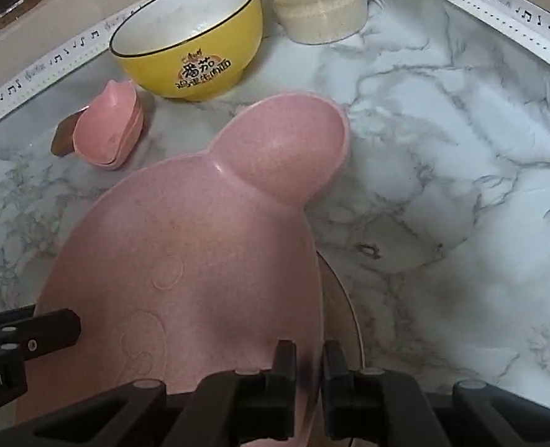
(1) From where this photo was taken, how far away is the point at (184, 350) in m?
Solution: 0.192 m
(2) Relative to the camera, is the point at (496, 400) farther off than the point at (192, 291)? Yes or no?
Solution: No
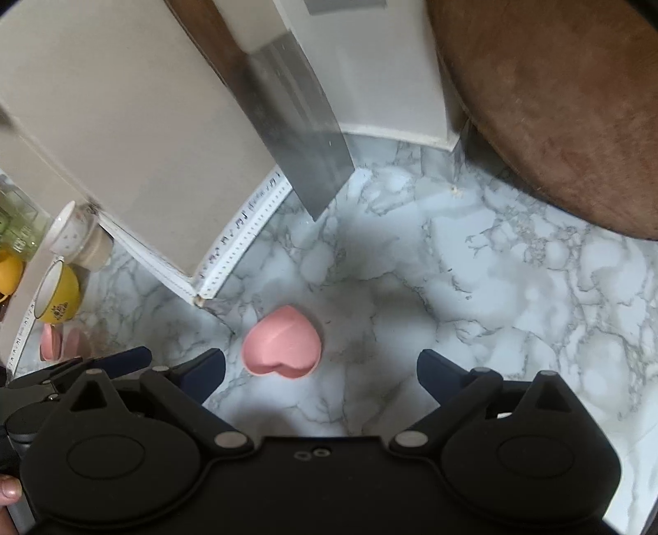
(3) From where this photo was taken, how far away is the point at (296, 201) in m?
Solution: 0.333 m
(4) Relative to the camera, is the point at (488, 135) farther off than the point at (94, 117)? Yes or no?
Solution: Yes
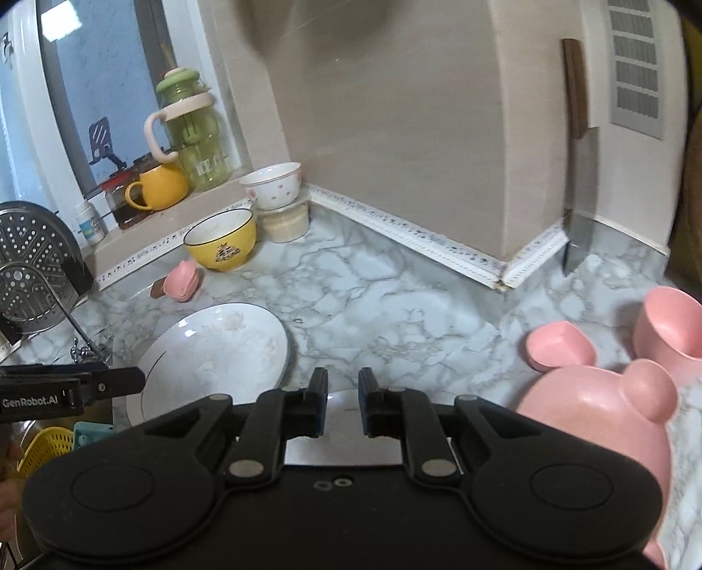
(5) From where this photo was taken, how far away is the point at (114, 245) in m?
Solution: 0.507 m
(6) Relative to the camera, is the point at (300, 381) farther off than the point at (158, 144)? Yes or no?
Solution: No
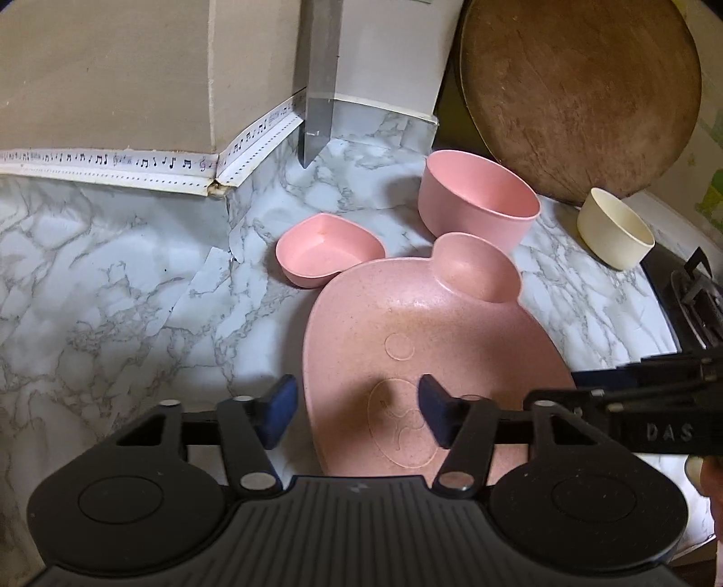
(7) From where this photo was taken, how far away is the point at (496, 153) in m?
Solution: 0.383 m
(8) Relative to the camera, is the point at (166, 291) farther off than the point at (161, 351)? Yes or no?
Solution: Yes
